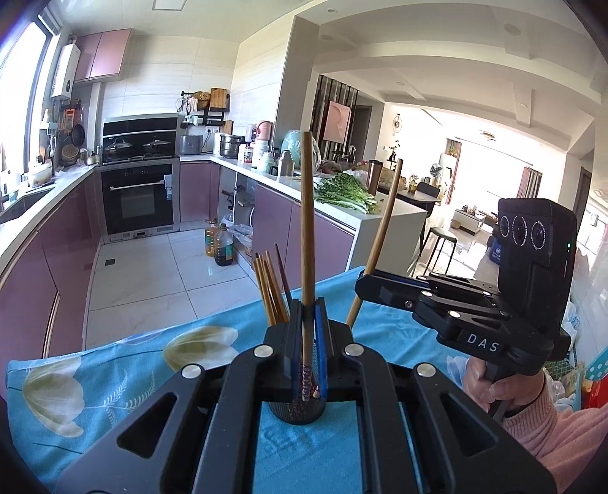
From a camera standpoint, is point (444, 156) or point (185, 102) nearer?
point (185, 102)

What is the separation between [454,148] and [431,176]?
3.516 feet

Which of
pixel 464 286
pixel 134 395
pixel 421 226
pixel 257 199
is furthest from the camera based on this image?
pixel 257 199

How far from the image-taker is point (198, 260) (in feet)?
6.03

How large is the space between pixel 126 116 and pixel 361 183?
2458mm

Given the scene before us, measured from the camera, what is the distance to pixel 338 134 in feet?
11.85

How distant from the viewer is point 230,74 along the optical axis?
218.2 cm

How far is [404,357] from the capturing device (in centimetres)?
36.5

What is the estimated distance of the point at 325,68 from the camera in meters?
2.64

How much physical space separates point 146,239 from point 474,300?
2.52 metres

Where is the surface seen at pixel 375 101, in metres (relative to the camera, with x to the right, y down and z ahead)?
(1.391, -2.883, 3.911)

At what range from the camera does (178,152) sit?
2.04 m

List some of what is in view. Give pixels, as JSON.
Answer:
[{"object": "mesh holder", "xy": [296, 412]}]

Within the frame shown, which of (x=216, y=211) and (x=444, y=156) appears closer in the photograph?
(x=216, y=211)

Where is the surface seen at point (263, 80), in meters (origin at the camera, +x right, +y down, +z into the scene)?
(-0.389, -1.497, 1.721)

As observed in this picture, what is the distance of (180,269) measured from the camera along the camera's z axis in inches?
65.66

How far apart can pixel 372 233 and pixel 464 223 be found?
4.18 m

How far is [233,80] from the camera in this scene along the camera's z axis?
222.2 centimetres
